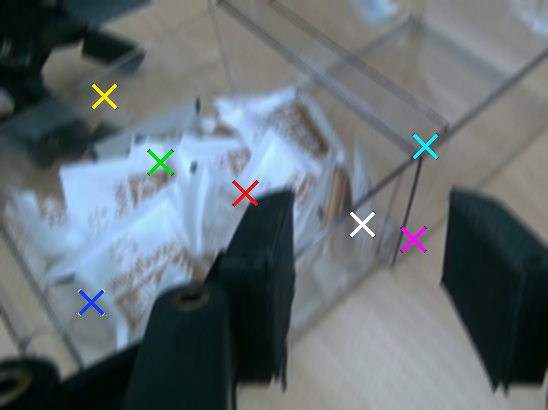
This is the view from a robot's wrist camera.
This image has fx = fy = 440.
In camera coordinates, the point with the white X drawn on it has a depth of 22 centimetres.
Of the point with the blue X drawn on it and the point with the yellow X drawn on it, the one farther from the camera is the point with the yellow X drawn on it.
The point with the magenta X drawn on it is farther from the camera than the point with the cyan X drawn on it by 9 centimetres.
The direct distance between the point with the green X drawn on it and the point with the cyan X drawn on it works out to 14 centimetres.
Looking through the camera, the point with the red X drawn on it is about 22 centimetres away.
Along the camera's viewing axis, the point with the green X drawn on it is 24 centimetres out.
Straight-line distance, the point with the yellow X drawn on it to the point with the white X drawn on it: 15 centimetres.
